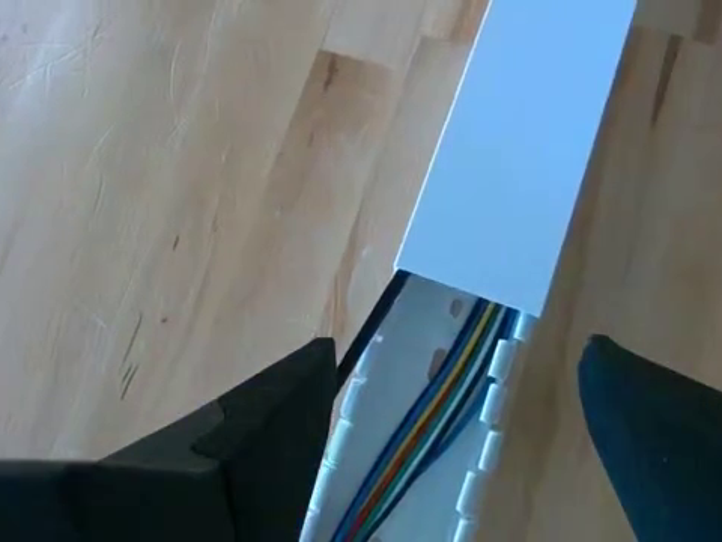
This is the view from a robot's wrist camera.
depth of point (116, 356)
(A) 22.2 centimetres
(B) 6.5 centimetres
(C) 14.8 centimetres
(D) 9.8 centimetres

A

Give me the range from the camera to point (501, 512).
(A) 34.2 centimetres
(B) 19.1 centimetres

B

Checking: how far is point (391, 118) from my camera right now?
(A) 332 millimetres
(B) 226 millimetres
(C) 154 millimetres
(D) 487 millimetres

B

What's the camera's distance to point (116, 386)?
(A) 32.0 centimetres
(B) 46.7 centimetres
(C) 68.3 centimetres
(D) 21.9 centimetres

D

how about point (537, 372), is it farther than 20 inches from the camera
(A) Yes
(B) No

B

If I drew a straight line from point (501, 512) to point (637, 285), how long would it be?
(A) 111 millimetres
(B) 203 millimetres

A

